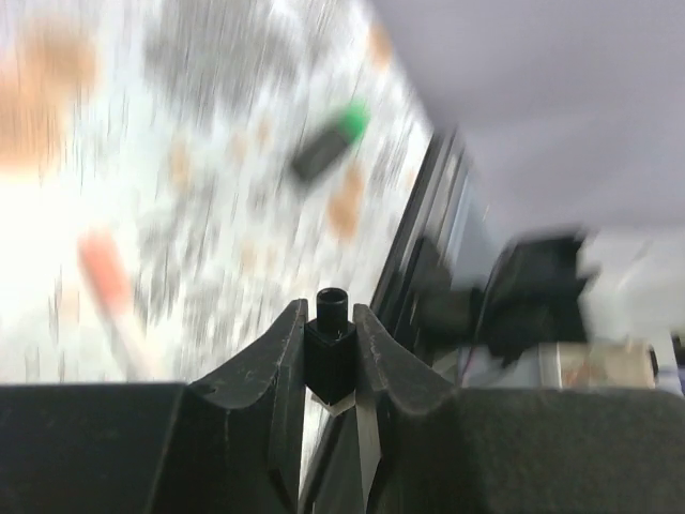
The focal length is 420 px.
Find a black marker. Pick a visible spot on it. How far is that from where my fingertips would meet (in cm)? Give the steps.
Where the fingertips would meet: at (330, 311), depth ≈ 14.9 cm
Black marker: at (326, 147), depth ≈ 31.4 cm
Forward = object depth - fingertip depth = 31.4 - 14.9 = 16.5 cm
Right of the fingertips ≈ -0.4 cm
Down from the fingertips ≈ -10.3 cm
Total distance = sqrt(forward^2 + right^2 + down^2) = sqrt(16.5^2 + (-0.4)^2 + (-10.3)^2) = 19.5 cm
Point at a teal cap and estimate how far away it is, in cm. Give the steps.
Position in the image: (353, 122)
Edge pixels: (344, 109), (364, 130)
Span in the image = sqrt((364 - 344)^2 + (130 - 109)^2) = 29 px
Physical span ≈ 2.4 cm
Depth = focal length * physical span / span in the image = 420 * 2.4 / 29 = 34.8 cm
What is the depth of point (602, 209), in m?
0.567
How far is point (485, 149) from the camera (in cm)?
56.2
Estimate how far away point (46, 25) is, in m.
0.185
